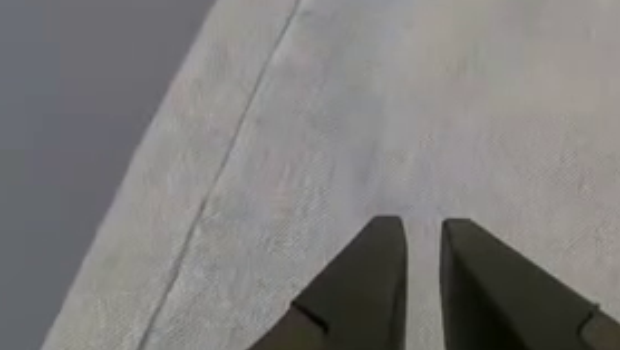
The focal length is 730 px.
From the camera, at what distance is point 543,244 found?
18.2 centimetres

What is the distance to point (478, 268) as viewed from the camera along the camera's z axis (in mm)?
86

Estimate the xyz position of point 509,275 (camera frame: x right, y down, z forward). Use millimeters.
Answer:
(23, 11, 83)

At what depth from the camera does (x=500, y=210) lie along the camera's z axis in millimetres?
188

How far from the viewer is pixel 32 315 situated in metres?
0.19

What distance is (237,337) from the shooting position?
0.18 meters

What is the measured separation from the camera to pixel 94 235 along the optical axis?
200 millimetres

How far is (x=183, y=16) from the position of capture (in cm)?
23.4

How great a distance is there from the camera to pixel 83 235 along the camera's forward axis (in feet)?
0.66

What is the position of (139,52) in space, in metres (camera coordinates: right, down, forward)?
(-0.053, -0.039, 0.228)

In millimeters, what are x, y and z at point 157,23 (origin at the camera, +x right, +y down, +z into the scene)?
(-49, -49, 233)

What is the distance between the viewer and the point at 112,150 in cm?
21.2
